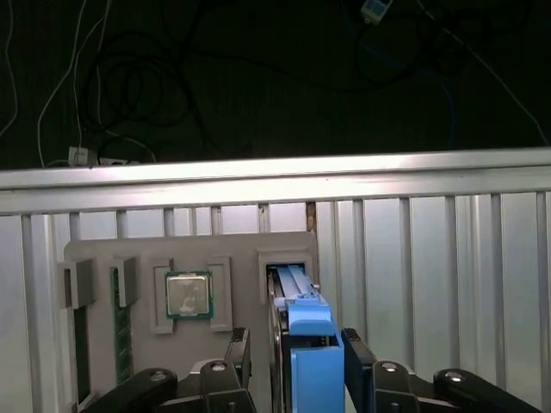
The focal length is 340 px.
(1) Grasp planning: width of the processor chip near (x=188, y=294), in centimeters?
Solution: About 3.5cm.
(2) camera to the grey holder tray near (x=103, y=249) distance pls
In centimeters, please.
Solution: About 27.2cm.
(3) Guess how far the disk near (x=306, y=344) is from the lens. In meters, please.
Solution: About 0.131m.
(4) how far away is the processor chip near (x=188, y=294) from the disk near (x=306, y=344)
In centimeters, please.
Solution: About 15.5cm.
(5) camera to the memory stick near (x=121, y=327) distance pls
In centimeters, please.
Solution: About 25.8cm.
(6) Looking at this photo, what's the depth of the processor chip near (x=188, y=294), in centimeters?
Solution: About 26.3cm.
